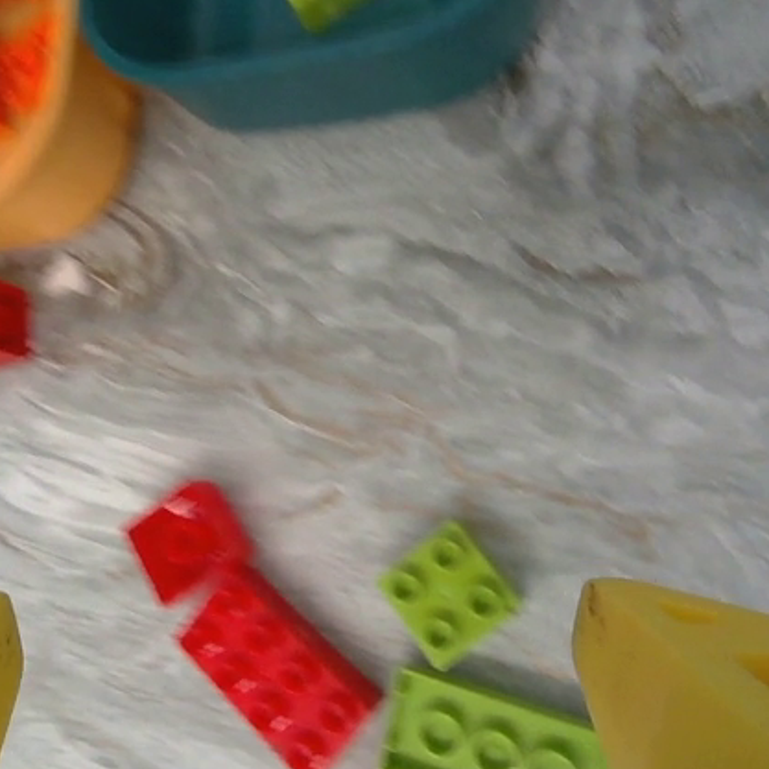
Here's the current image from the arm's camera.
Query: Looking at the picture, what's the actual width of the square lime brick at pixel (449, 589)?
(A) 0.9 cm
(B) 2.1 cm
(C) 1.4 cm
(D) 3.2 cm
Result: (D) 3.2 cm
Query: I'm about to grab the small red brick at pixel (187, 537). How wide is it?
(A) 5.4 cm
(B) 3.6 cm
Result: (B) 3.6 cm
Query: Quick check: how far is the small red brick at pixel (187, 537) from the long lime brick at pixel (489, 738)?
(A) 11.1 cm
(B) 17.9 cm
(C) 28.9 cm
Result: (A) 11.1 cm
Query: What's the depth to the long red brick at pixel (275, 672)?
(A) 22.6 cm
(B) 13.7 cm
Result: (A) 22.6 cm
